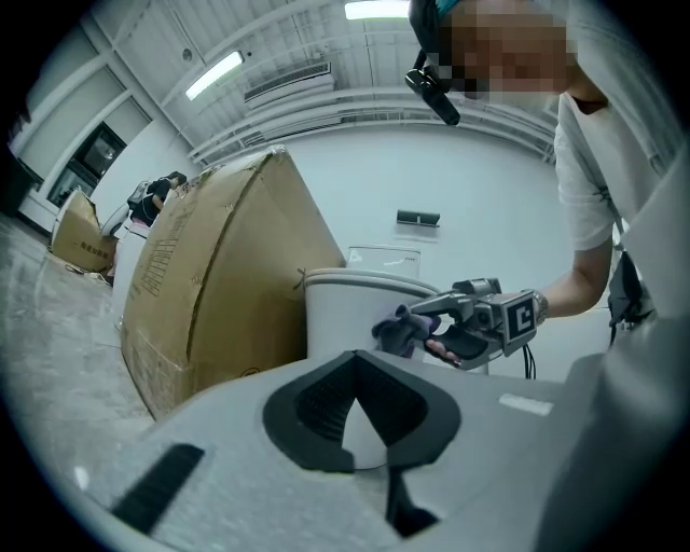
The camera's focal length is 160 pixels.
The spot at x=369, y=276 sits 0.273 metres from the camera.
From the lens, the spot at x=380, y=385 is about 0.081 metres away.
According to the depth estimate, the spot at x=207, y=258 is 0.198 metres from the camera.
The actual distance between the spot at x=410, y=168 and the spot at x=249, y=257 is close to 1.591 metres.
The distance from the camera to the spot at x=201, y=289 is 0.187 metres.
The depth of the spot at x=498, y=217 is 1.003 metres.
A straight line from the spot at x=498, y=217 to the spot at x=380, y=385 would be 1.573 metres long.
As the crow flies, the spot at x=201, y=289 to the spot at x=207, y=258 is 0.048 metres.
